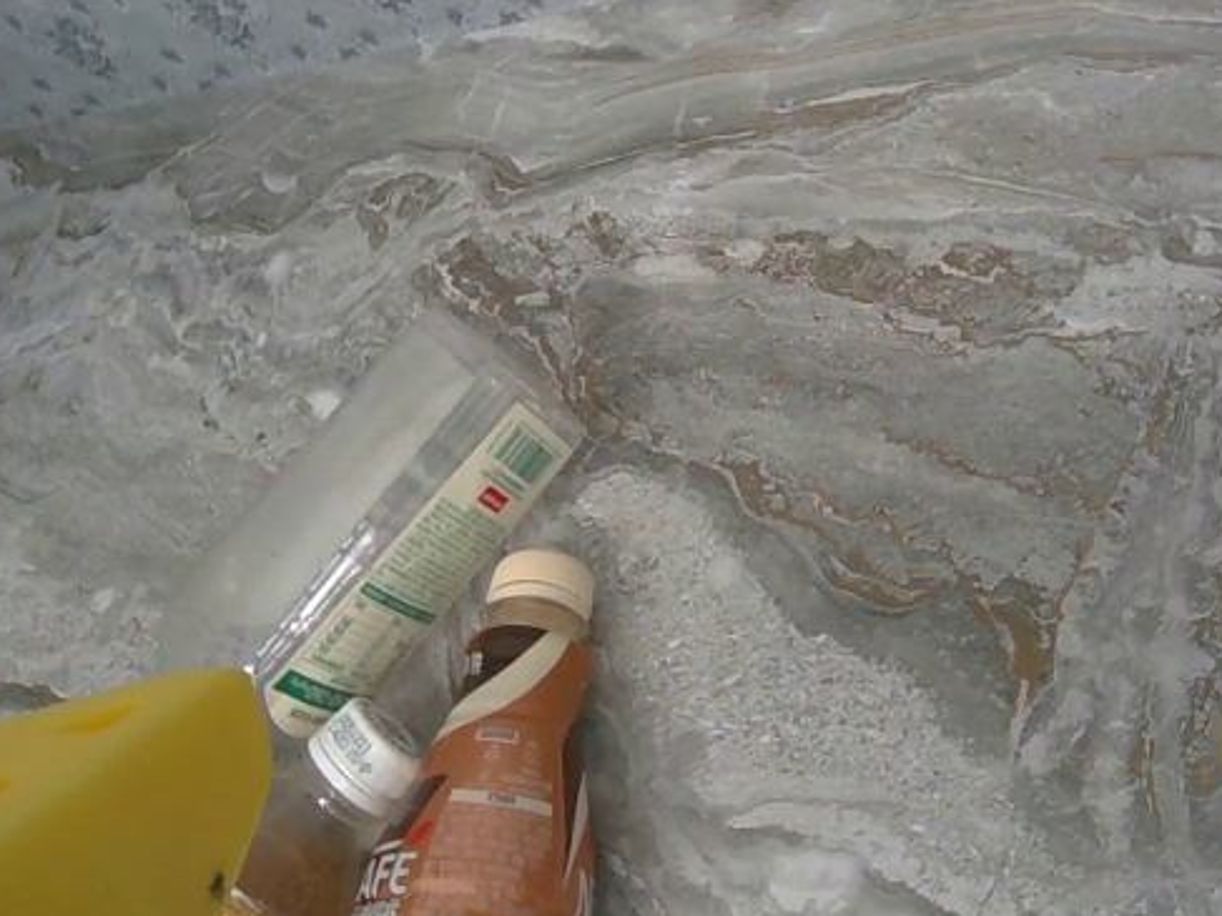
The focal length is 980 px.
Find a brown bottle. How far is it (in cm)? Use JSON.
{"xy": [490, 844], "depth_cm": 23.2}
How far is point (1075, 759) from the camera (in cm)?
25.2
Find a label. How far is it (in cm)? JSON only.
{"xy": [412, 585], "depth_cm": 31.1}
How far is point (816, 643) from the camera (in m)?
0.291
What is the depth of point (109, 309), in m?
0.508
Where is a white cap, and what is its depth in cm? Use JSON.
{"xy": [367, 756], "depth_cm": 26.4}
